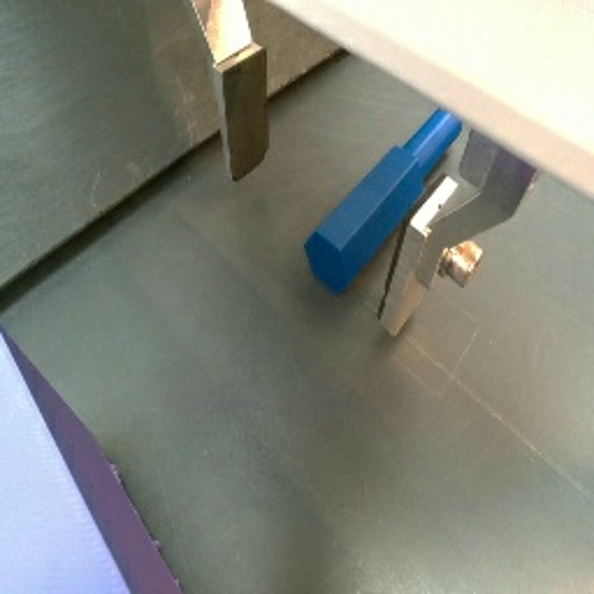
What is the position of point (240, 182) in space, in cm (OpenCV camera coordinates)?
(-2.5, -4.4, 18.1)

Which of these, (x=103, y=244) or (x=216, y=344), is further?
(x=103, y=244)

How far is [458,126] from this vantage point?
178 mm

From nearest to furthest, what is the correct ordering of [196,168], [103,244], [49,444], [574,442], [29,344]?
[49,444], [574,442], [29,344], [103,244], [196,168]

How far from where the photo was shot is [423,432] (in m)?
0.118

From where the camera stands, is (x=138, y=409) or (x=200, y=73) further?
(x=200, y=73)

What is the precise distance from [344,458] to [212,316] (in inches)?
2.52

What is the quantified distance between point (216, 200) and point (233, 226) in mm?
16

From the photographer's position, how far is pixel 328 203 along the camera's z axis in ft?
0.565

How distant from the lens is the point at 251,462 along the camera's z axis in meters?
0.115

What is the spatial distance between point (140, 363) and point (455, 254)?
11.3 centimetres

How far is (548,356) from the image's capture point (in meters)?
0.130

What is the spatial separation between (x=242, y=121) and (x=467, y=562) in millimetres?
144

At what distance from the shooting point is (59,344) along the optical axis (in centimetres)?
13.8

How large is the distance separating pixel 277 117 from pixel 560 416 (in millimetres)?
170

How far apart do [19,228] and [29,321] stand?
0.092 ft

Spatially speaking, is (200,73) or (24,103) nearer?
(24,103)

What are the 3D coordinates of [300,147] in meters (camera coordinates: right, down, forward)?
(0.006, -0.061, 0.194)

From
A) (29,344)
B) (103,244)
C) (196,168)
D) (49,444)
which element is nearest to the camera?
(49,444)

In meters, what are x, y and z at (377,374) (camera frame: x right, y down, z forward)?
(0.031, 0.020, 0.129)

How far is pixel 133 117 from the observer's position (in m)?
0.166

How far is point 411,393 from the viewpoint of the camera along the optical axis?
12.5cm

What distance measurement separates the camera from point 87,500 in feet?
0.198
